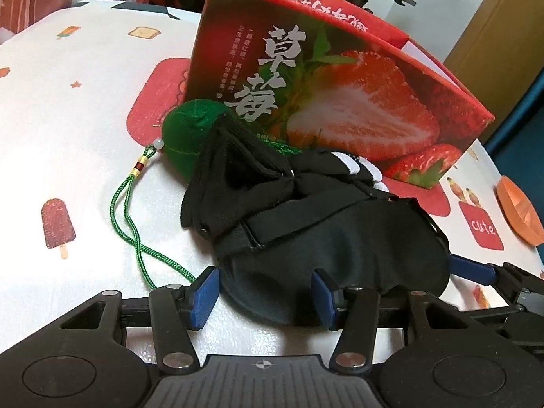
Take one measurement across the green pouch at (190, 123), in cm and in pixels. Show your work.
Actual size ≈ 4.7 cm
Edges: (170, 161), (204, 99)
Size in pixels = √((204 - 170)² + (161 - 99)²) = 71 px
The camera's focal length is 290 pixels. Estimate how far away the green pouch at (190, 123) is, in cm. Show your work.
Depth = focal length · actual size / size in pixels = 290 · 4.7 / 71 = 19.2 cm
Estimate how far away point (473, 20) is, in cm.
53.8
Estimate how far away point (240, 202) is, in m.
0.166
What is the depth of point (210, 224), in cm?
15.7
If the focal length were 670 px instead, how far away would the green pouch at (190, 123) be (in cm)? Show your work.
Depth = focal length · actual size / size in pixels = 670 · 4.7 / 71 = 44.4 cm
